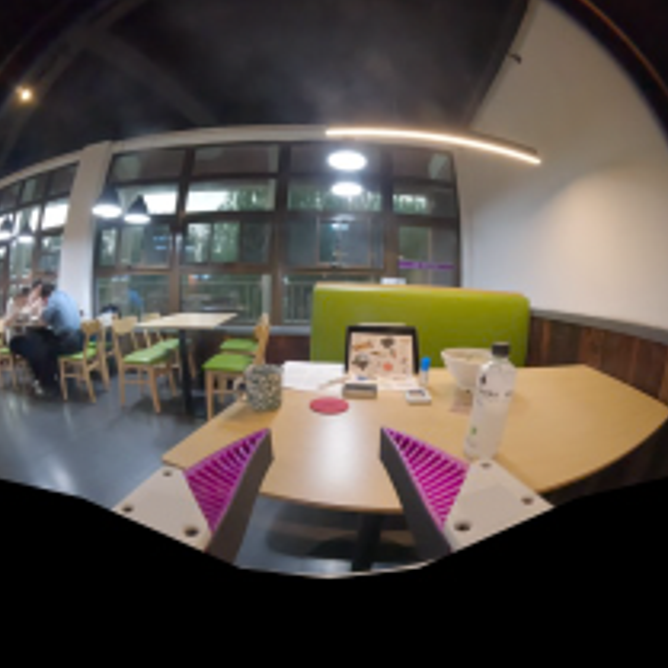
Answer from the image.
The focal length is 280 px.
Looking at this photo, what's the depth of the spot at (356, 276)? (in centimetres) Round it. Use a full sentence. Along the camera's viewing axis, the spot at (356, 276) is 333 centimetres out.
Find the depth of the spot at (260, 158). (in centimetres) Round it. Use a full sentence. The range from the camera to the spot at (260, 158) is 303 centimetres.
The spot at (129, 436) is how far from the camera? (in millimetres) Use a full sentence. From the viewpoint of this photo, the spot at (129, 436) is 1428 millimetres away.
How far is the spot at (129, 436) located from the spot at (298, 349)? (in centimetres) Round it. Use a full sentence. The direct distance between the spot at (129, 436) and the spot at (298, 349) works out to 215 centimetres.
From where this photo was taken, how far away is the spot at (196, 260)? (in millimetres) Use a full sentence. Along the camera's viewing axis, the spot at (196, 260) is 3173 millimetres out.
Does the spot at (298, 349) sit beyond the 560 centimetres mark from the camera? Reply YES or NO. NO
